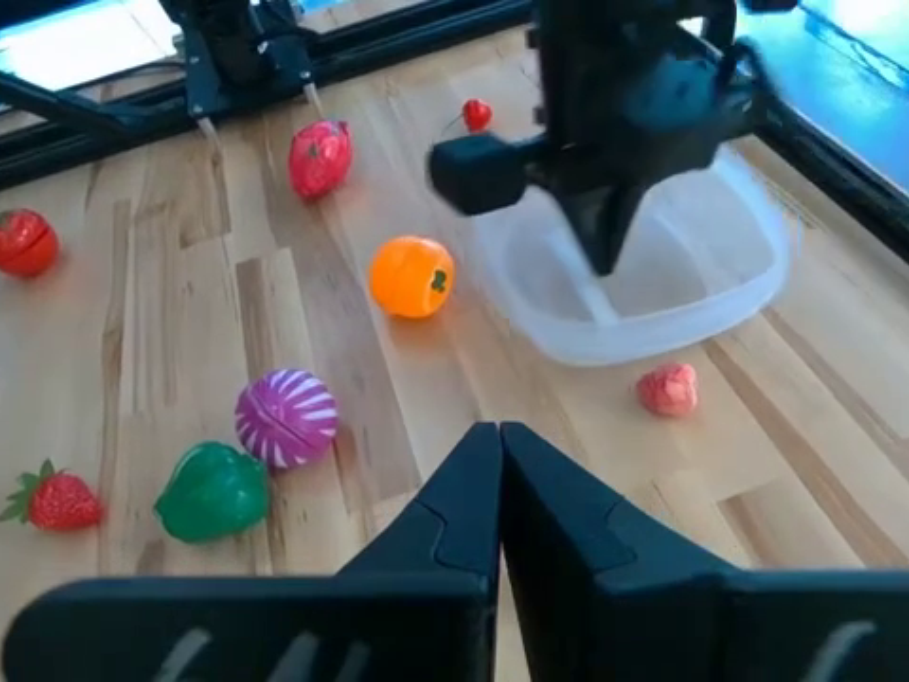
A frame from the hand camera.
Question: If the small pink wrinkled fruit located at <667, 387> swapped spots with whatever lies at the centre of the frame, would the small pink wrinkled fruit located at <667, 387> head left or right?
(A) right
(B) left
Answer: B

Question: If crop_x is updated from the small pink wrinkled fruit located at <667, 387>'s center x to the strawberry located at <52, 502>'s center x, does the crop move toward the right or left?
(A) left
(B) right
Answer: A

